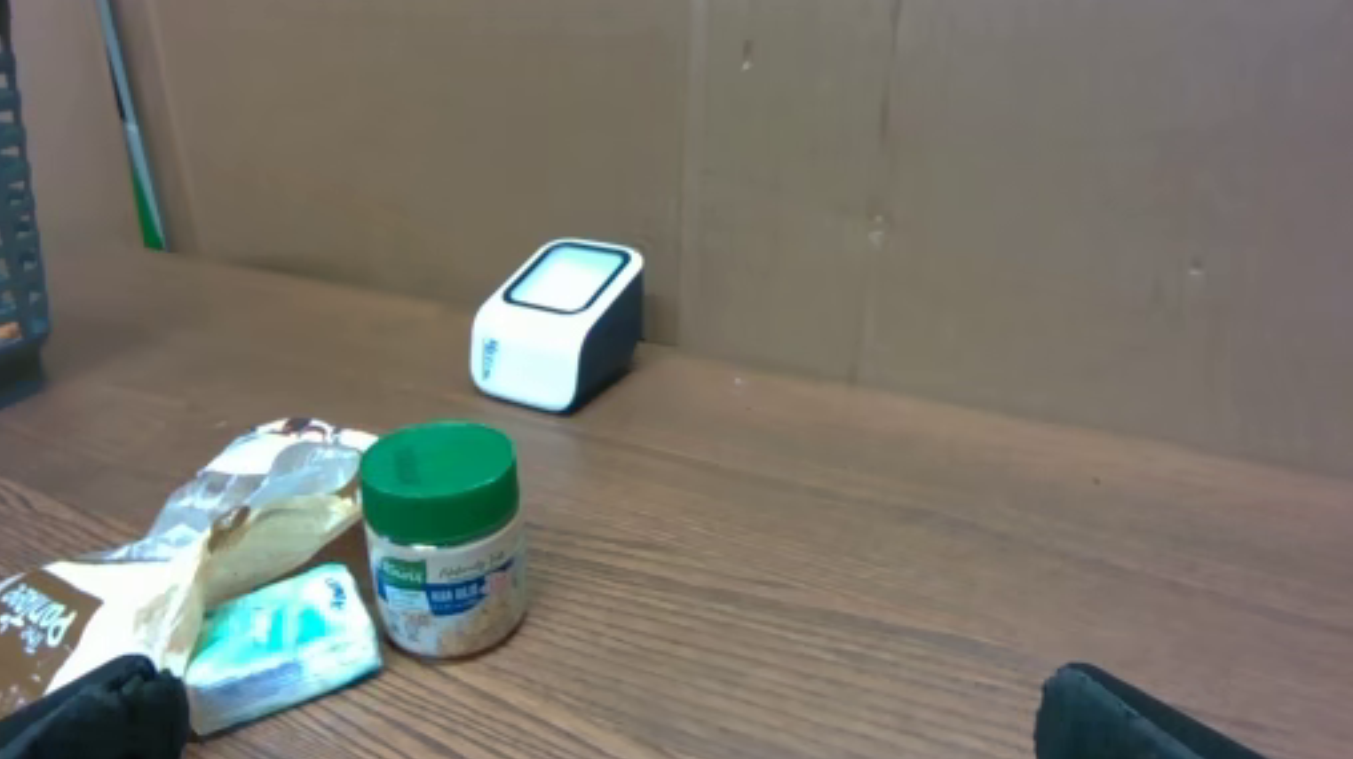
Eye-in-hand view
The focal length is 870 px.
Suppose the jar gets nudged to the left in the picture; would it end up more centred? no
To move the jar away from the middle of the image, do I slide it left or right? left
